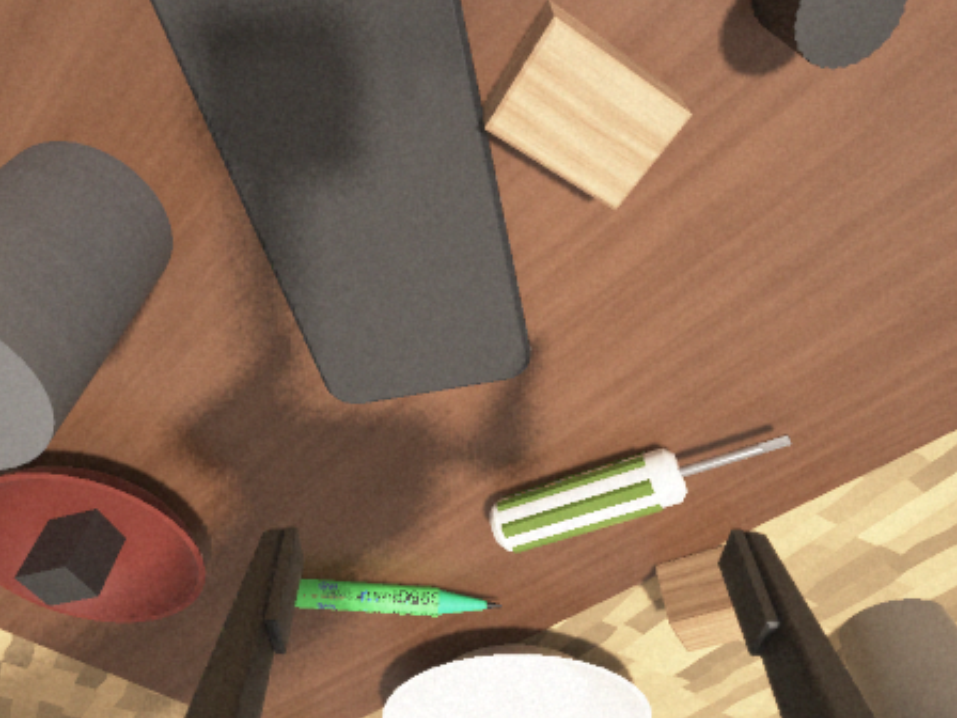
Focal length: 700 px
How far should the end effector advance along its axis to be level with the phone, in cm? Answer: about 11.4 cm
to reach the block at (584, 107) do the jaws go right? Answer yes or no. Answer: yes
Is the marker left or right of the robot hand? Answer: left
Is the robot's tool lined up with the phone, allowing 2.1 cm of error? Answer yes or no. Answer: no
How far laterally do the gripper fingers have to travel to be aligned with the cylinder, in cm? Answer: 10.3 cm left
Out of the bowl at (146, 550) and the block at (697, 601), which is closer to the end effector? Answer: the block
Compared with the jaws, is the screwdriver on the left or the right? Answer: right
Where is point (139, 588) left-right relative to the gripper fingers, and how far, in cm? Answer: 15.2 cm left
